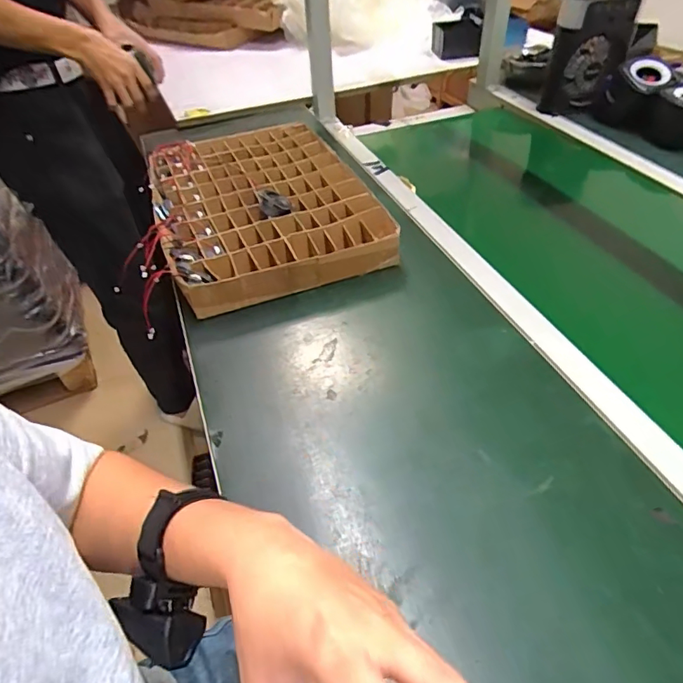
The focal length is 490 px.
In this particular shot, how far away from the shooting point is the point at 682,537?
1.381 feet

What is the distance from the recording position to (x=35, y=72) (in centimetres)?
92.1

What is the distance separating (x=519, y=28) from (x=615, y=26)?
1.716 feet

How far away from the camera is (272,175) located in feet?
2.751

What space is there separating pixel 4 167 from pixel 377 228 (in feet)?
2.721

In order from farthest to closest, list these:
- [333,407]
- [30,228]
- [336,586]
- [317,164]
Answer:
1. [30,228]
2. [317,164]
3. [333,407]
4. [336,586]

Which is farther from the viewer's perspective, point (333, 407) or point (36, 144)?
point (36, 144)

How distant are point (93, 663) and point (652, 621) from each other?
403 mm

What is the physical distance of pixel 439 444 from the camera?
49.8 centimetres

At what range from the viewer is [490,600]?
15.93 inches

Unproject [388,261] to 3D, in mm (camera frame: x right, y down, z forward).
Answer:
(67, -115, 701)

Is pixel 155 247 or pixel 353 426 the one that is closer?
pixel 353 426

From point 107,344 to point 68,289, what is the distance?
215mm

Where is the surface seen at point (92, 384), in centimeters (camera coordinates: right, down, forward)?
(-82.3, 14.2, 161.5)

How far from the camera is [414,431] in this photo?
512 mm

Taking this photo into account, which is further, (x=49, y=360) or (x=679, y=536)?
(x=49, y=360)

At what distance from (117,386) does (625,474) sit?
5.060ft

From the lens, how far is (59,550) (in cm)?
27.5

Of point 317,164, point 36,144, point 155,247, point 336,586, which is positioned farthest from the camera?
point 36,144

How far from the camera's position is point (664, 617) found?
0.385 metres

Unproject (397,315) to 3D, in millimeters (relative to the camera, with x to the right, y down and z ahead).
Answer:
(74, -34, 650)

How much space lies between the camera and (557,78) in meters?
1.011

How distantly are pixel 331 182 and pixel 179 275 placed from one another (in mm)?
310
